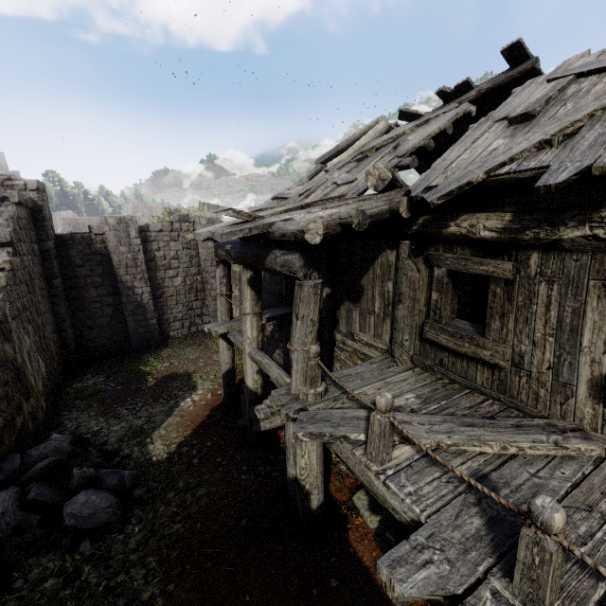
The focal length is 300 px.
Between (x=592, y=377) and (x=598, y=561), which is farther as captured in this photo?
(x=592, y=377)

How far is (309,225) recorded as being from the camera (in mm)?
3900

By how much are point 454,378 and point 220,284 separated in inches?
243

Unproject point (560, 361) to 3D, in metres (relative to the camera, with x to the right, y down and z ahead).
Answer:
(3.11, 0.70, 3.67)

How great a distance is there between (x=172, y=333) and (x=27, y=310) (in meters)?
7.33

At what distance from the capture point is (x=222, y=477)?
21.3 ft

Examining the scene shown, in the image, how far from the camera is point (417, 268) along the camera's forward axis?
536cm

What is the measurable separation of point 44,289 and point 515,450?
14489 millimetres

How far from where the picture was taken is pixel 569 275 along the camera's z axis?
11.5 ft

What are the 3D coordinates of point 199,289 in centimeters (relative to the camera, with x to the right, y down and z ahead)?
(-585, -77, 1709)

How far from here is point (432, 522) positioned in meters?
2.70

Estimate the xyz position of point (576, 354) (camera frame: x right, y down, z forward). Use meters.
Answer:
(3.18, 0.60, 3.52)

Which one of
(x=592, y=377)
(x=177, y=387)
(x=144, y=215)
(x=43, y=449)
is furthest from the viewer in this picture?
(x=144, y=215)

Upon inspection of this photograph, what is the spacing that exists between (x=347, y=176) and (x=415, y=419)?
5.88 meters

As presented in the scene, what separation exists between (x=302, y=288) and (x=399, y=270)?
208 centimetres

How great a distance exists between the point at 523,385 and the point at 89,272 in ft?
52.0

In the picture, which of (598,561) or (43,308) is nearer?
(598,561)

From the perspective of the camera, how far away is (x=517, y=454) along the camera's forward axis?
3.35 metres

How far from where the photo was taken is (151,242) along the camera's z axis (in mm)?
15016

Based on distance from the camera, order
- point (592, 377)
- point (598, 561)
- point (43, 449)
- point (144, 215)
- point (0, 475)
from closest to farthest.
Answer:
point (598, 561) < point (592, 377) < point (0, 475) < point (43, 449) < point (144, 215)

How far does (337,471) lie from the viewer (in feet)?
21.1

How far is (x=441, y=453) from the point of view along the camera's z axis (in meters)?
3.46
